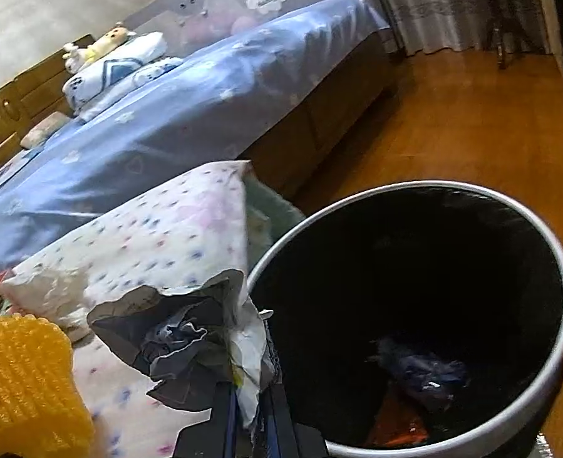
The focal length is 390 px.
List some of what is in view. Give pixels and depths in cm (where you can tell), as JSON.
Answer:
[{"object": "white bin", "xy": [544, 391], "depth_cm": 12.2}, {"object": "crumpled paper wrapper", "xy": [187, 347], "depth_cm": 11.2}, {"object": "net", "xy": [18, 391]}]

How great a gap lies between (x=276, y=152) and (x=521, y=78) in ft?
3.961

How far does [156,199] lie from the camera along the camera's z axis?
1.222 feet

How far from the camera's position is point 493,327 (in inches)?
9.88

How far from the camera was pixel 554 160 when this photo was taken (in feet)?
2.960

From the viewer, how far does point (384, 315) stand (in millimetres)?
298

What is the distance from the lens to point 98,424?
16.9 centimetres

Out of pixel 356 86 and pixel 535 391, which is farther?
pixel 356 86

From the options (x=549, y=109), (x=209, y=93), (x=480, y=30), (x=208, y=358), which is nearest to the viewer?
(x=208, y=358)

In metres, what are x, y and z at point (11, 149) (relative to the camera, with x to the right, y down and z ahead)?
(-1.577, -0.553, 1.872)

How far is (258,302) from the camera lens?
0.773 feet

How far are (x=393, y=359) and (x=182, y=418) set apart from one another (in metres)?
0.191

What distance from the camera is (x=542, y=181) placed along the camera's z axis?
2.820 feet

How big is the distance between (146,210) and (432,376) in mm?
297

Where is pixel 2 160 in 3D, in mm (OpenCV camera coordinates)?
(-1613, -486, 1825)

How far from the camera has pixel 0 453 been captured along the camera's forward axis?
0.341 ft

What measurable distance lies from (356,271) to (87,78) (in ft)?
5.517

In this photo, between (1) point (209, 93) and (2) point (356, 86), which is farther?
(2) point (356, 86)
